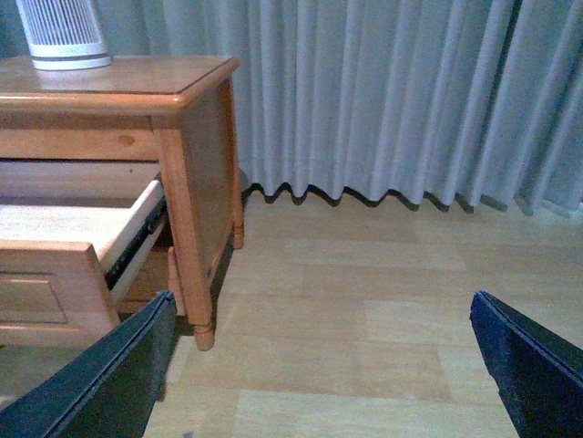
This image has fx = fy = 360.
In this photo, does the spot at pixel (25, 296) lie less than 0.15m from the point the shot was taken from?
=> no
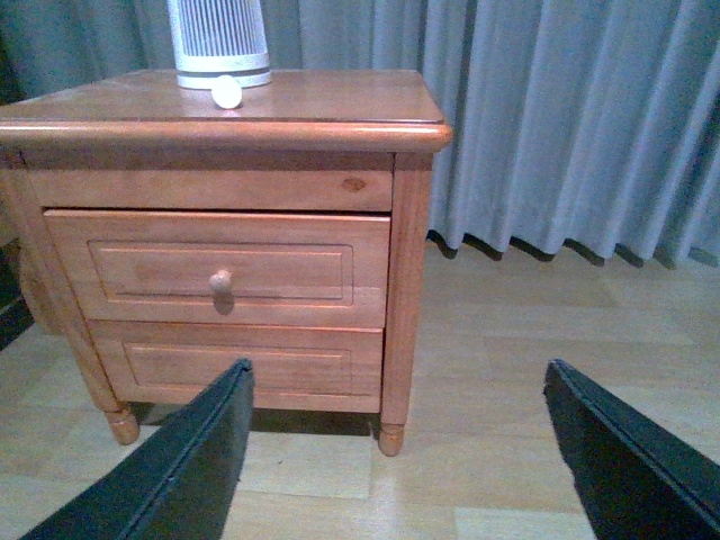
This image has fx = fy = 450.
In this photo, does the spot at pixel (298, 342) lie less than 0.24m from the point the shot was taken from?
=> no
